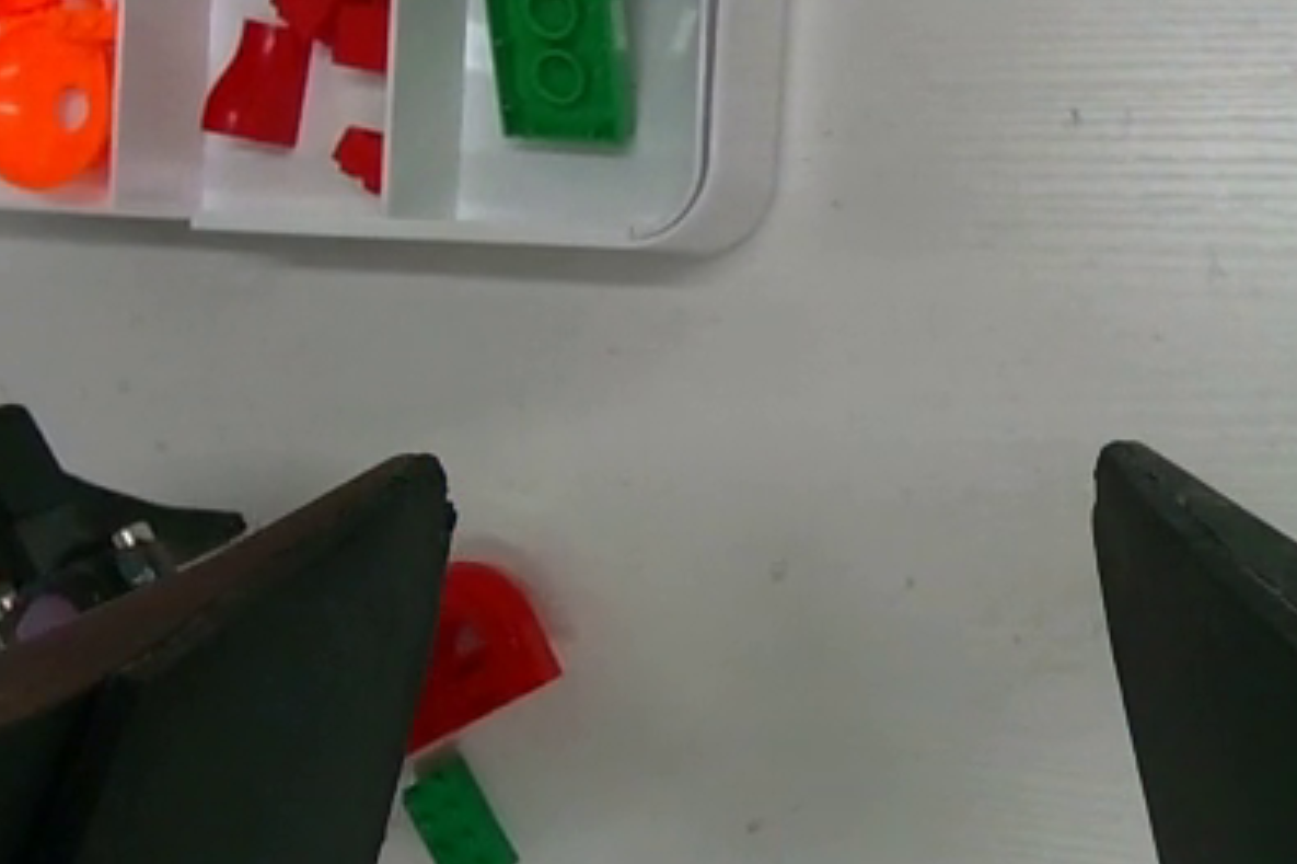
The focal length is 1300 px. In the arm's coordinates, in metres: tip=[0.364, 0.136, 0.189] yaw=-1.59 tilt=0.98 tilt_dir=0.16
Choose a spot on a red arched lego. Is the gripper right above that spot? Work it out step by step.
Red arched lego: at (481, 648)
Going straight down, the gripper lands at: (972, 440)
Gap right in the picture ~ -0.119 m
Gap up in the picture ~ -0.050 m
Picture right, in the arm's axes = (cos(yaw), sin(yaw)) = (cos(-1.59), sin(-1.59)) = (-0.019, -1.000)
Picture up, in the arm's axes = (-sin(yaw), cos(yaw)) = (1.000, -0.019)
Move = gap right * picture right + gap up * picture up = -0.119 * (-0.019, -1.000) + (-0.050) * (1.000, -0.019) = (-0.048, 0.120) m
Goal = tip + move = (0.364, 0.136) + (-0.048, 0.120) = (0.316, 0.256) m
Length of the move = sqrt((-0.048)**2 + 0.120**2) = 0.129 m
Lined up (within 0.02 m)? 0.129 >= 0.02, so no
